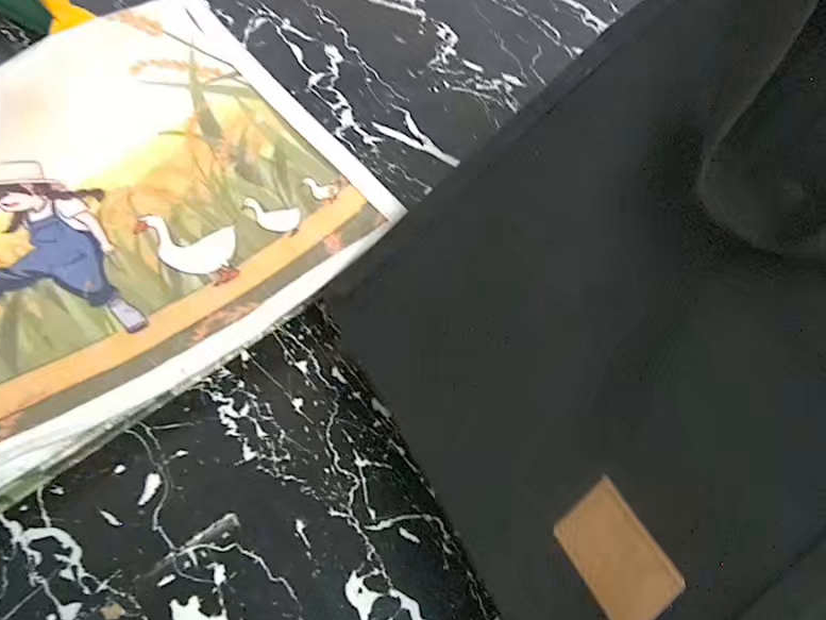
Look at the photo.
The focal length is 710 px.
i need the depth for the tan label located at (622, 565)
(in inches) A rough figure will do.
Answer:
11 in
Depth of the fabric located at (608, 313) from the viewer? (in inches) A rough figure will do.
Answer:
12 in
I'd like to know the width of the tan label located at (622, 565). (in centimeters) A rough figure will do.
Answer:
3 cm
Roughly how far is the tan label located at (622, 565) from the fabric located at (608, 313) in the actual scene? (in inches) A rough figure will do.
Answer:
4 in
